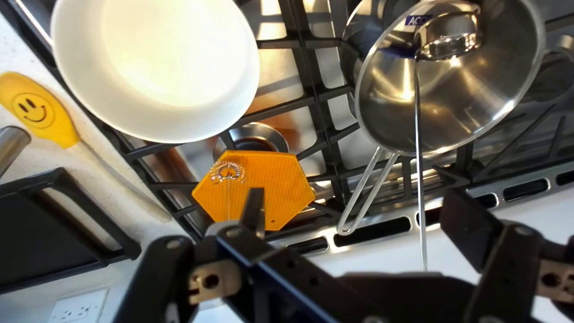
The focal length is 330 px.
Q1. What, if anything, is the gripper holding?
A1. The gripper doesn't appear to be holding anything.

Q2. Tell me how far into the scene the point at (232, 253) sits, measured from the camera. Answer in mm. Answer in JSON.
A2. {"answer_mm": 105}

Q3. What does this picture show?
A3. A gripper's camera looks down on a stovetop with a white bowl-like vessel, a metal pan with a ladle in it, and an orange hexagonal mat with a small whisk on it, beside a counter with a yellow smiley-face utensil.

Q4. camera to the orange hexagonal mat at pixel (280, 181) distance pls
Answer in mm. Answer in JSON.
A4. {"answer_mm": 507}

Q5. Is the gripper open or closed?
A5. The gripper is open, with its two jaws spread well apart.

